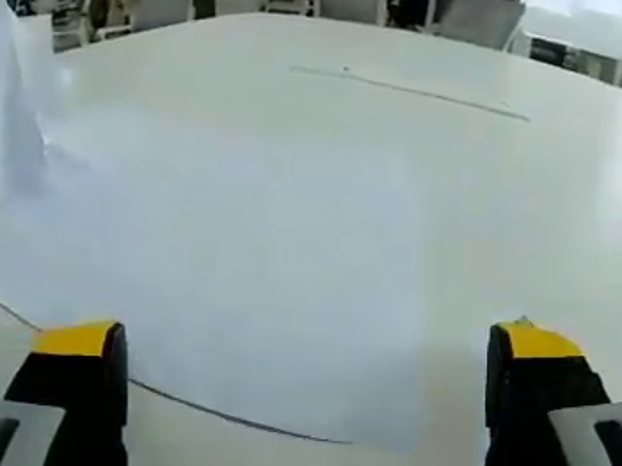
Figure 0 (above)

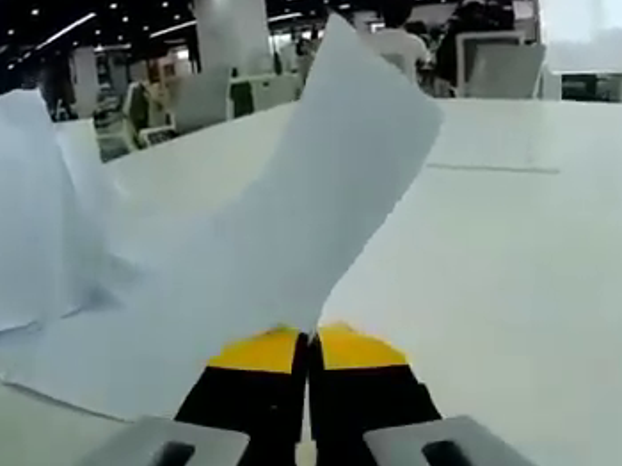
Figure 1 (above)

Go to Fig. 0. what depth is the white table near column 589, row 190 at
Around 236 millimetres
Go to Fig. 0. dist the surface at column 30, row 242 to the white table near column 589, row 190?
Around 375 millimetres
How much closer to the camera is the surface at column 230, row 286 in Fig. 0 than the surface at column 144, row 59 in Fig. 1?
4410 millimetres
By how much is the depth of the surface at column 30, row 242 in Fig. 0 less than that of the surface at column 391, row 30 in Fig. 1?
1972 millimetres
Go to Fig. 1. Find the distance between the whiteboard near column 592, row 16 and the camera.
Around 1230 millimetres
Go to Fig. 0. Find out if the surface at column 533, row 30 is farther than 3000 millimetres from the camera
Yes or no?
No
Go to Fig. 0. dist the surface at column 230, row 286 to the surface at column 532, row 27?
Around 1874 millimetres
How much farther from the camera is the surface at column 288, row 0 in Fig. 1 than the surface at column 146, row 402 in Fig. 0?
4582 millimetres
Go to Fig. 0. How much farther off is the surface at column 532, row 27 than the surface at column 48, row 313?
Around 1218 millimetres
